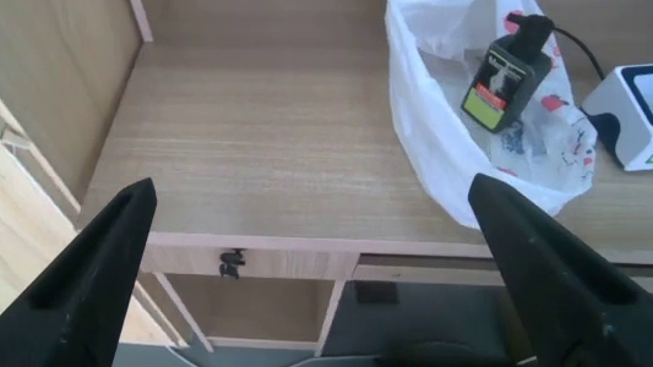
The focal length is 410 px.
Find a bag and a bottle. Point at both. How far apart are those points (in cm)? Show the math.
Bag: at (446, 16), depth ≈ 50.4 cm
Bottle: at (513, 70), depth ≈ 42.2 cm
Offset across the image ≈ 10.2 cm
Depth offset = 50.4 − 42.2 = 8.2 cm
Total distance = √(offset across the image² + depth offset²) = √(10.2² + 8.2²) = 13.1 cm
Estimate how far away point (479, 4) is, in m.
0.482
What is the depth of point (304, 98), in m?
0.521
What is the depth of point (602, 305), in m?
0.079
